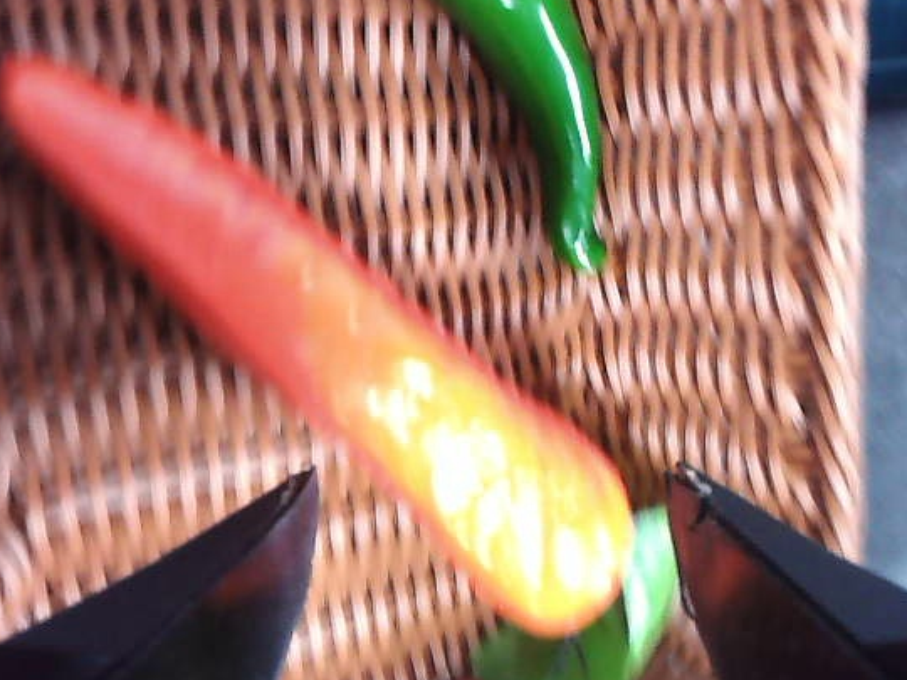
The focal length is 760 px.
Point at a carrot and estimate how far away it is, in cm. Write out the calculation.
Position in the image: (251, 247)
Endpoints: (265, 377), (368, 269)
Apparent size = √((368 - 265)² + (377 - 269)²) = 149 px
Physical size ≈ 2.7 cm
Depth = focal length · physical size / apparent size = 760 · 2.7 / 149 = 13.8 cm
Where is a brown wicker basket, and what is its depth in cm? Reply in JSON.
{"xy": [104, 435], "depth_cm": 14.6}
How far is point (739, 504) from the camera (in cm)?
9.7
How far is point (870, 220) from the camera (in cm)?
24.9
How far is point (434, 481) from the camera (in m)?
0.14
